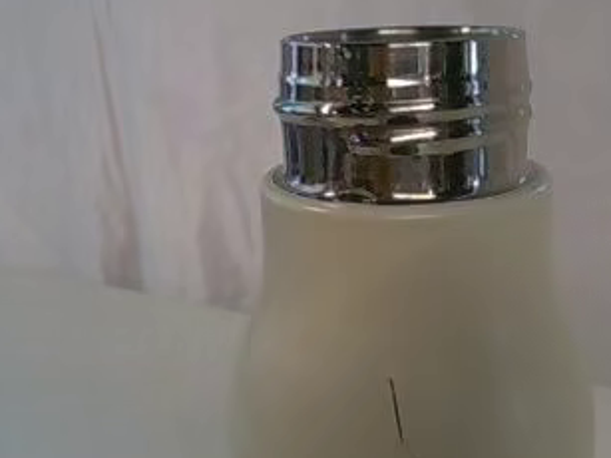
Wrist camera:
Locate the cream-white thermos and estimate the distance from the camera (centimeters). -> <408, 417>, 11.8 cm
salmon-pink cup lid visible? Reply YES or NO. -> NO.
